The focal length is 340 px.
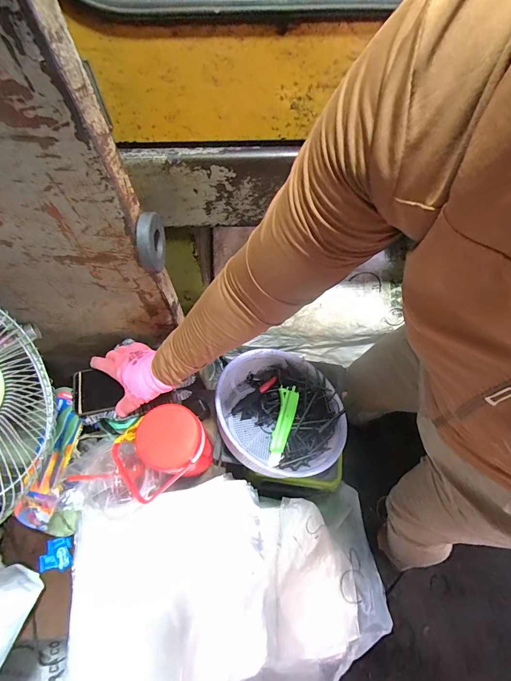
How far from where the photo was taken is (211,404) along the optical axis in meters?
0.761

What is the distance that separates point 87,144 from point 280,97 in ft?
1.001

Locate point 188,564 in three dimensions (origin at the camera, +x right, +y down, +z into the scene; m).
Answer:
(-0.113, 0.379, 0.576)

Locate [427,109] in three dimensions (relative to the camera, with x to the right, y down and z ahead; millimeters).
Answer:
(84, -112, 165)

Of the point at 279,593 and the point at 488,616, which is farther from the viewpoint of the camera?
the point at 488,616

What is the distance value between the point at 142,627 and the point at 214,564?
0.436 feet

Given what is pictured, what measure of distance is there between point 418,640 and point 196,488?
2.764 feet

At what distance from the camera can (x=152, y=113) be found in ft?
1.545

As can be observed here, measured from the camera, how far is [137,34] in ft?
1.280

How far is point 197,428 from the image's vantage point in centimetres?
55.2

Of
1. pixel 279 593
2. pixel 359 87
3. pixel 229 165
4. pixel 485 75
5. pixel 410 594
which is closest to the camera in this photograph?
pixel 485 75

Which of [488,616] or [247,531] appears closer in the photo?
[247,531]

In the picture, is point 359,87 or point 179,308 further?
point 179,308

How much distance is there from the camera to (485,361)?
0.719 ft

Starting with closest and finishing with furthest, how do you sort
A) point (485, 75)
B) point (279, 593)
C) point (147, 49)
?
point (485, 75)
point (147, 49)
point (279, 593)

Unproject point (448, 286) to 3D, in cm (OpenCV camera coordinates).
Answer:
(12.4, -3.4, 21.9)

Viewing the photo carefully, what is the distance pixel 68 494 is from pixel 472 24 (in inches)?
26.69

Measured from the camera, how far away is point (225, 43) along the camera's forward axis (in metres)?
0.408

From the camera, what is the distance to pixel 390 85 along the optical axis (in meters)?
0.169

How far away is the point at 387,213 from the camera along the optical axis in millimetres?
217

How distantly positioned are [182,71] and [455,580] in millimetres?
1427

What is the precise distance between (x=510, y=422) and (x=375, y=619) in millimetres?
832

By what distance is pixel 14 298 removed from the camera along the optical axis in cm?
52.1
